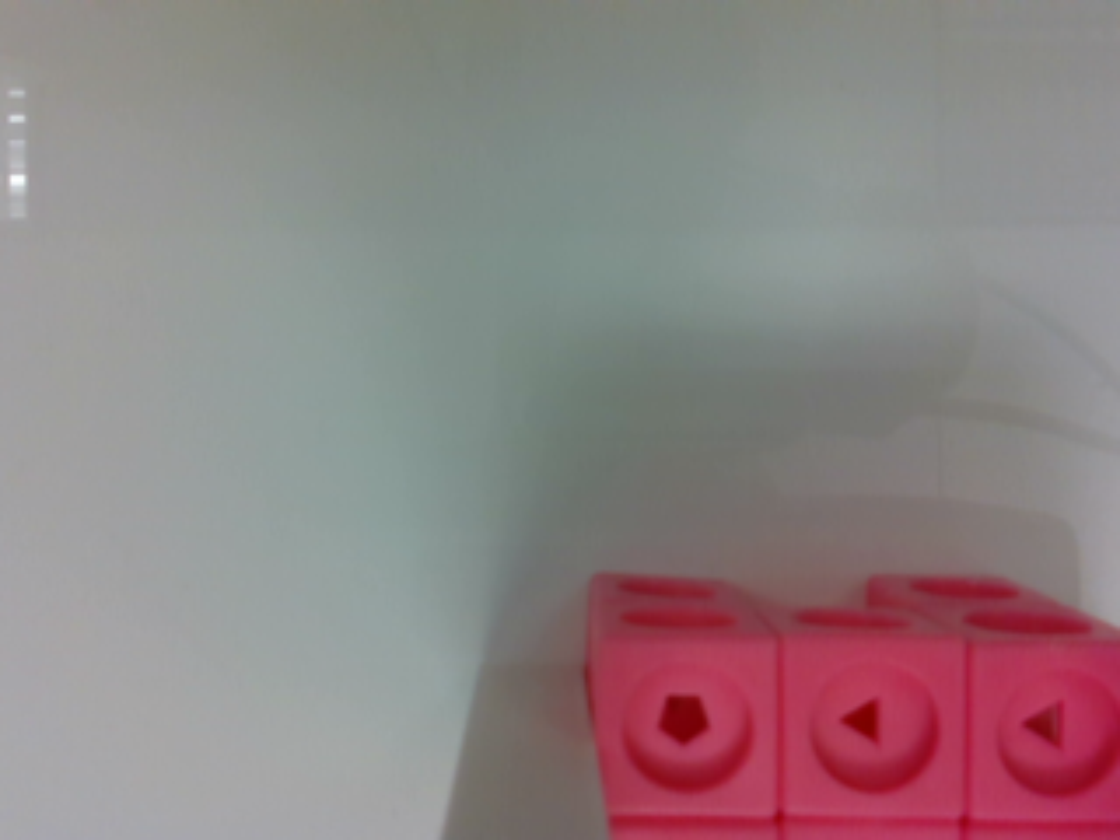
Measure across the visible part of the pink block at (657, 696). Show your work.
Physical span ≈ 1.9 cm
Edges: (593, 696), (775, 696)
Span in the image = 775 - 593 = 182 px
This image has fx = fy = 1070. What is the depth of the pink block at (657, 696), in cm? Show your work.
Depth = focal length × physical span / span in the image = 1070 × 1.9 / 182 = 11.2 cm
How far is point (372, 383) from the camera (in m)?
0.150
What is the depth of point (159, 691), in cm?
15.0
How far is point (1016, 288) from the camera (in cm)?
15.1
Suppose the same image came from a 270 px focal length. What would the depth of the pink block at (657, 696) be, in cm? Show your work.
Depth = focal length × physical span / span in the image = 270 × 1.9 / 182 = 2.8 cm
